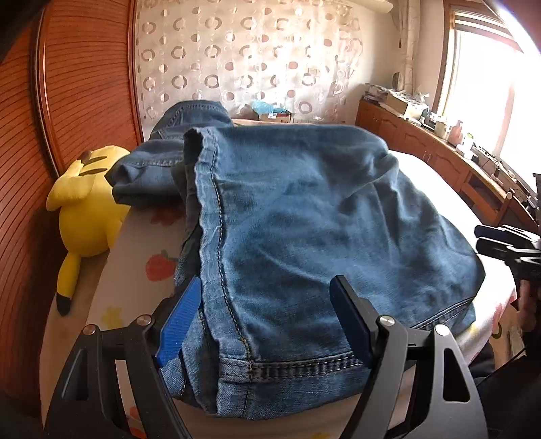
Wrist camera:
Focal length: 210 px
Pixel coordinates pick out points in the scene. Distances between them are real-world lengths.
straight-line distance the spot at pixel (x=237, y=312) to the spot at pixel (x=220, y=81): 212 centimeters
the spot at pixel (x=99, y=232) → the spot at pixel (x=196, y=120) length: 32 centimeters
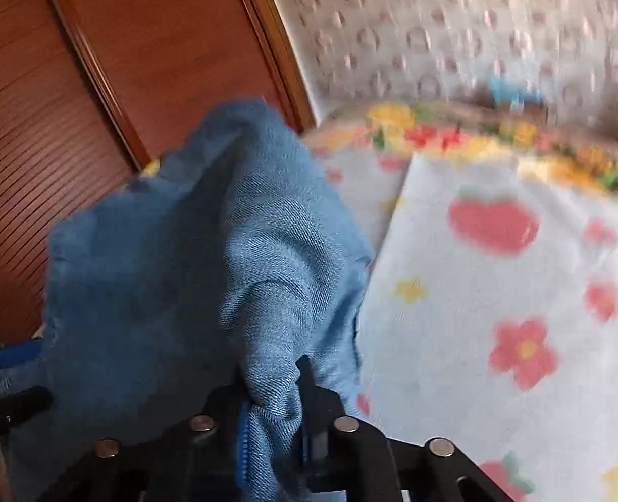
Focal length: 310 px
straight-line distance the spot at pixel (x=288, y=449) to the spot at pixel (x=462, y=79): 206 centimeters
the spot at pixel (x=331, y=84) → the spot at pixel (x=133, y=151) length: 173 centimeters
